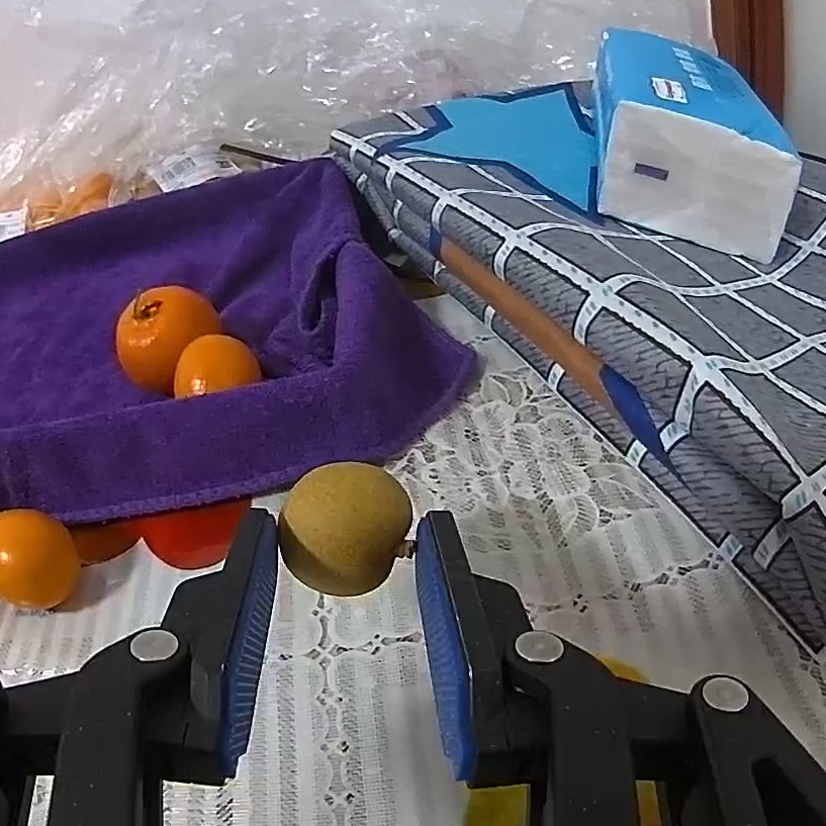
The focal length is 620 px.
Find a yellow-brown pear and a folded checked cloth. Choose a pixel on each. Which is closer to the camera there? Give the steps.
Yellow-brown pear: pixel (346, 527), depth: about 11.2 cm
Folded checked cloth: pixel (791, 330), depth: about 18.1 cm
Depths: 11.2 < 18.1
Answer: yellow-brown pear
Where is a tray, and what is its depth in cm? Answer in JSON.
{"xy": [93, 309], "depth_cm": 32.1}
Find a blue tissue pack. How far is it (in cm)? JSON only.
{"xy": [690, 158], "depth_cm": 21.5}
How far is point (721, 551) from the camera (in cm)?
14.3
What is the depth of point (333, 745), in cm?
13.0
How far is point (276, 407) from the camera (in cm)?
18.6
